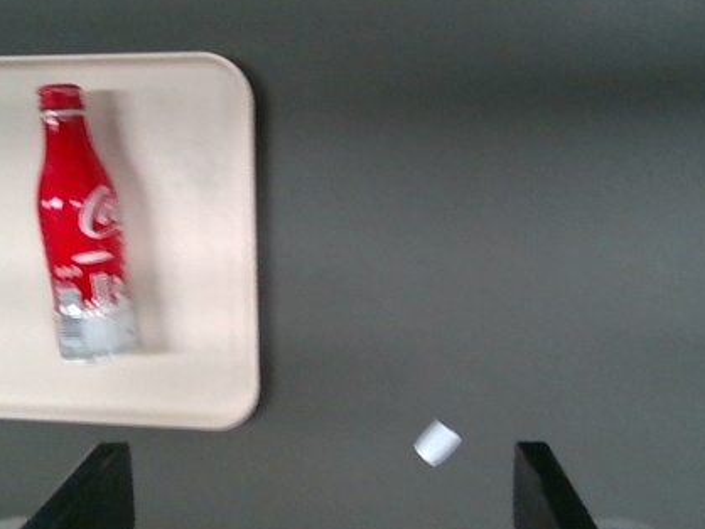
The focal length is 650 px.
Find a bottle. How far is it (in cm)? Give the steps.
Pixel: (85, 223)
Edges: (60, 84), (99, 356)
Size in the image = sqrt((99 - 60)^2 + (356 - 84)^2) = 275 px
Real size ≈ 19.2 cm
Depth = focal length * real size / size in the image = 650 * 19.2 / 275 = 45.4 cm
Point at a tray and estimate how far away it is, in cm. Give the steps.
Pixel: (230, 248)
Edges: (35, 58), (35, 420)
Size in the image = 420 - 58 = 362 px
Real size ≈ 27.4 cm
Depth = focal length * real size / size in the image = 650 * 27.4 / 362 = 49.2 cm
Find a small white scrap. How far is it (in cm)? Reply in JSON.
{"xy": [439, 445], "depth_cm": 47.1}
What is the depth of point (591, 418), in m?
0.458
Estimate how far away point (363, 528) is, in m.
0.482
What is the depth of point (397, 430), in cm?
47.2
